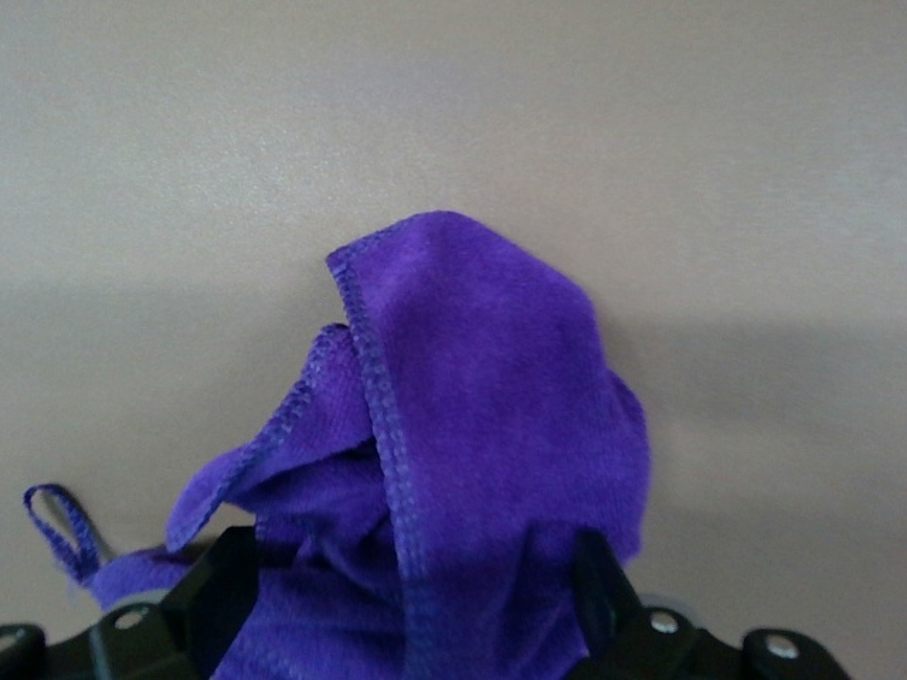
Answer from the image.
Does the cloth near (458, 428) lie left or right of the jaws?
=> right
